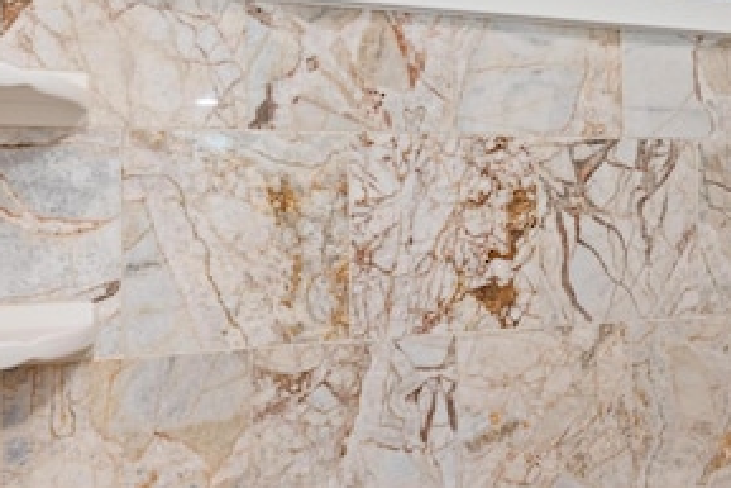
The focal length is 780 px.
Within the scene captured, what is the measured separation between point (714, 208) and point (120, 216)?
978 millimetres

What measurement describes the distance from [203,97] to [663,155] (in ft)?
2.53

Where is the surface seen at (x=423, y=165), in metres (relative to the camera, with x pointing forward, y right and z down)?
(1.23, 0.10, -0.13)

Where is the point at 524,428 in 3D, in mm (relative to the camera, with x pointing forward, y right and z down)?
(1276, 265, 300)

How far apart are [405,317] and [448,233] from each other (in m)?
0.15

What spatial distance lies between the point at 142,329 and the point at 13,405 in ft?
0.60

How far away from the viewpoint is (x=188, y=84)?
1.16m

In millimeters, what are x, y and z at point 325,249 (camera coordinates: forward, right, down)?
(1206, -55, 5)

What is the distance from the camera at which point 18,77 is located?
973mm

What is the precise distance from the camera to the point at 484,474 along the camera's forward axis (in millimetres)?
1266

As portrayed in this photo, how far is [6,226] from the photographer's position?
113cm

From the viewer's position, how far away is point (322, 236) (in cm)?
120

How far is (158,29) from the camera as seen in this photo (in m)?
1.15

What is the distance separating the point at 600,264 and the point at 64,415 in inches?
32.9

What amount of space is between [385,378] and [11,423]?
51cm

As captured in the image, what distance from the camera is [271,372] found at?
3.94 ft

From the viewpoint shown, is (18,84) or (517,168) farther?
(517,168)

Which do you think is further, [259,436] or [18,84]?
[259,436]

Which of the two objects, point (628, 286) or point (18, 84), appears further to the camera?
point (628, 286)

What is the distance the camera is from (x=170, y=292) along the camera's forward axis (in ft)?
3.84

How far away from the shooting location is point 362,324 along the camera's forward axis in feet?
4.01
